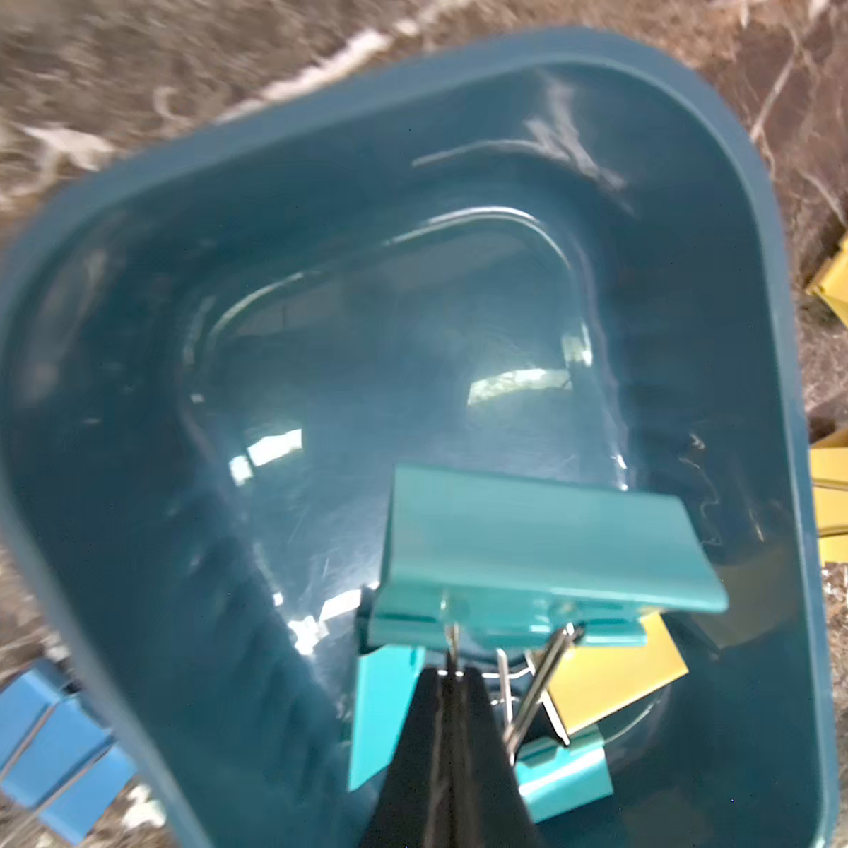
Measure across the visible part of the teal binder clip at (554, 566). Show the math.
True size ≈ 5.0 cm
Endpoints: (384, 554), (718, 579)
Size in pixels = √((718 - 384)² + (579 - 554)²) = 335 px
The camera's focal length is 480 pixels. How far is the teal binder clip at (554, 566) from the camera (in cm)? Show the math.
Depth = focal length × true size / size in pixels = 480 × 5.0 / 335 = 7.2 cm
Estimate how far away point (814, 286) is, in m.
0.172
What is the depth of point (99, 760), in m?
0.161
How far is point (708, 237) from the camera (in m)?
0.113
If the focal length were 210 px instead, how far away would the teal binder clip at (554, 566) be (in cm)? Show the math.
Depth = focal length × true size / size in pixels = 210 × 5.0 / 335 = 3.1 cm
